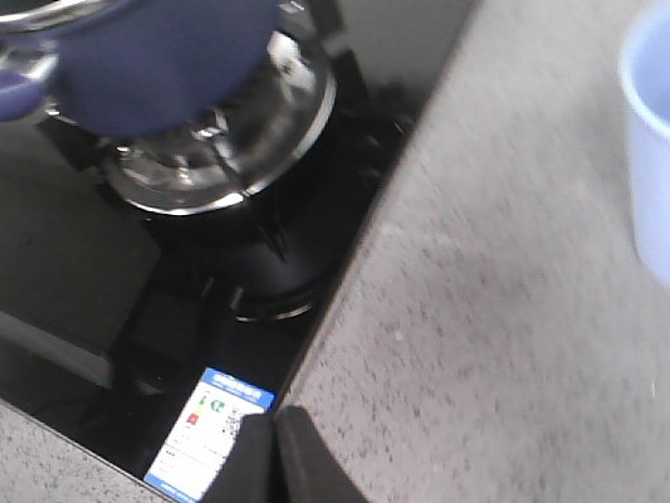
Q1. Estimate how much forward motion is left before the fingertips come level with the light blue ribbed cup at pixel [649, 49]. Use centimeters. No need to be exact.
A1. ~14 centimeters

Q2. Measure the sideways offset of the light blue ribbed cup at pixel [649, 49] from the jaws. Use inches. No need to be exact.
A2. Right 5 inches

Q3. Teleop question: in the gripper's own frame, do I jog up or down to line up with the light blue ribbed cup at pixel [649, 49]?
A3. Up

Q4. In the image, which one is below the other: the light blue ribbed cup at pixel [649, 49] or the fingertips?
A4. The fingertips

